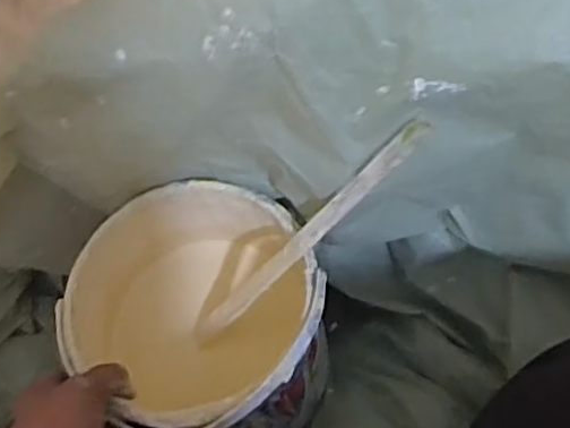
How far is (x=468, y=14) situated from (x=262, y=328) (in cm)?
33.0

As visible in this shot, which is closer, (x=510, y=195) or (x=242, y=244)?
(x=510, y=195)

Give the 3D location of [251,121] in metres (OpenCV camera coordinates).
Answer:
(-0.022, -0.061, 0.488)

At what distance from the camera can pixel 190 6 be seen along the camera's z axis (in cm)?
41.2

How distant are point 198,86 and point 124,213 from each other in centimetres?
15.0

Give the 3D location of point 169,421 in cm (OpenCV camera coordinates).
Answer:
(-7.4, 13.2, 47.1)

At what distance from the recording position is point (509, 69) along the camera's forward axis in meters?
0.39

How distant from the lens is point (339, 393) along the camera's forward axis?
23.73 inches

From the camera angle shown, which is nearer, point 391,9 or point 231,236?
point 391,9

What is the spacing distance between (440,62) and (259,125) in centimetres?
13.7

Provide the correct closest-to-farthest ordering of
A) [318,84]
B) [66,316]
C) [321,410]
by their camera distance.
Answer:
[318,84] < [66,316] < [321,410]

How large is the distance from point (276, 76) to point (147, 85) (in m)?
0.08

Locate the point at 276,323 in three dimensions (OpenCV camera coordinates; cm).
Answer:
(-0.7, 9.2, 61.8)

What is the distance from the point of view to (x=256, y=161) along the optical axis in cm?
53.2

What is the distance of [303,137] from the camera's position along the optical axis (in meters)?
0.47

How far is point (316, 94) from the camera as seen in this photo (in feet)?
1.42

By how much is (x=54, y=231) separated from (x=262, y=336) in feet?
0.67

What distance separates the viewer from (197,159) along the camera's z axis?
0.54 metres

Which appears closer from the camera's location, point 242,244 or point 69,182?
point 69,182

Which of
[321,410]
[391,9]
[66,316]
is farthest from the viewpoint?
[321,410]

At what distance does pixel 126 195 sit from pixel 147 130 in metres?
0.08

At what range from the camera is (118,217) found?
556mm

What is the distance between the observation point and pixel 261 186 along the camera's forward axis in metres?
0.55
